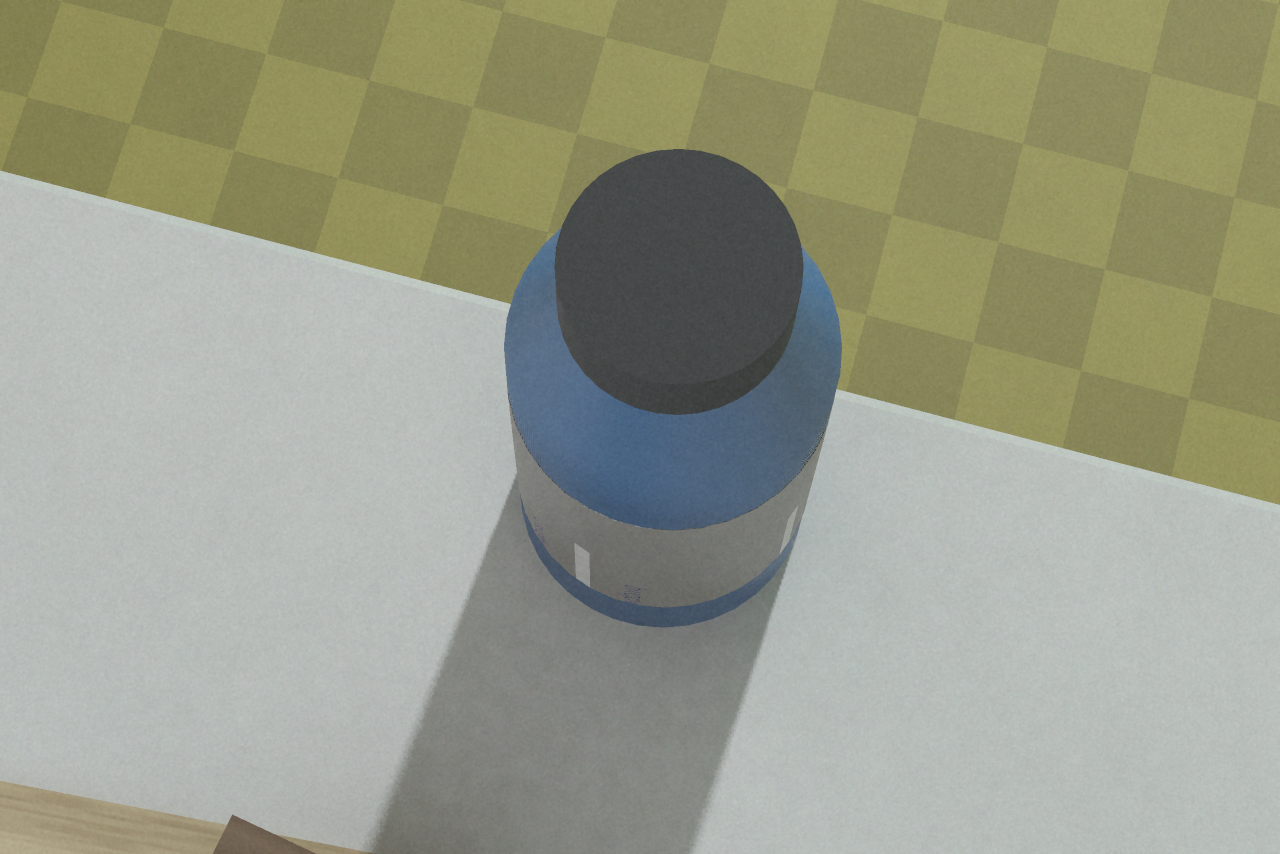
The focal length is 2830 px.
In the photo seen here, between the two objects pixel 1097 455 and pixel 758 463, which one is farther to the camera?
pixel 1097 455

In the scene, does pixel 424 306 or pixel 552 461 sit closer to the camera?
pixel 552 461

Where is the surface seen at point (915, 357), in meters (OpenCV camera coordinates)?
(0.117, -0.030, 1.203)

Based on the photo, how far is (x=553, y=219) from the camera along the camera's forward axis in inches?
47.98

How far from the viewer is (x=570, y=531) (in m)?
0.397

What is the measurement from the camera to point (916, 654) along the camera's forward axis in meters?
0.436

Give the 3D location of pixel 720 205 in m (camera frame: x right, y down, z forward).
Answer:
(0.010, -0.027, 0.343)

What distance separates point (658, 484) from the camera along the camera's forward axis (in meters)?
0.362

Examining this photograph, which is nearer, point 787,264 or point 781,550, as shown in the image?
point 787,264

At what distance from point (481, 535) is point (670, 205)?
0.110 m

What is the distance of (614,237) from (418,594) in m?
0.112

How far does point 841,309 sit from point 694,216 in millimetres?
870

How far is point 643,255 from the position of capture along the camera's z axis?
341 mm

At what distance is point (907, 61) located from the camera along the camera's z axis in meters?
1.241

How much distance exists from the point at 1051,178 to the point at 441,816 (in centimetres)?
84.1

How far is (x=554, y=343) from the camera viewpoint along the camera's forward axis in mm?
357

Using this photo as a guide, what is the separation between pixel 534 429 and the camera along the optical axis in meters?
0.368
